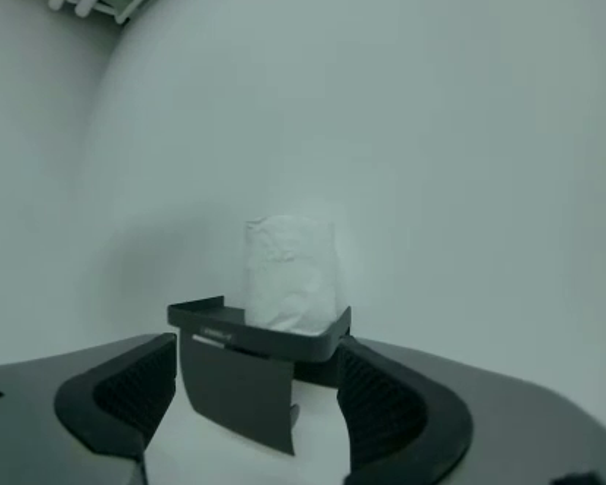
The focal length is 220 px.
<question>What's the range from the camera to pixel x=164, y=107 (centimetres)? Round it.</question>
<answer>40 centimetres</answer>
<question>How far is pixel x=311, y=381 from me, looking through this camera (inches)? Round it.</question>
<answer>10 inches</answer>
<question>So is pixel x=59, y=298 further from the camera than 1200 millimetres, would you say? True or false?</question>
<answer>false</answer>
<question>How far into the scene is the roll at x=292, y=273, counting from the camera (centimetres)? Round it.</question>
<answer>17 centimetres</answer>
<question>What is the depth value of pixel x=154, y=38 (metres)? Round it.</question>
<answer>0.49 metres</answer>
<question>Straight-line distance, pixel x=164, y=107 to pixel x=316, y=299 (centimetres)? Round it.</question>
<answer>54 centimetres</answer>
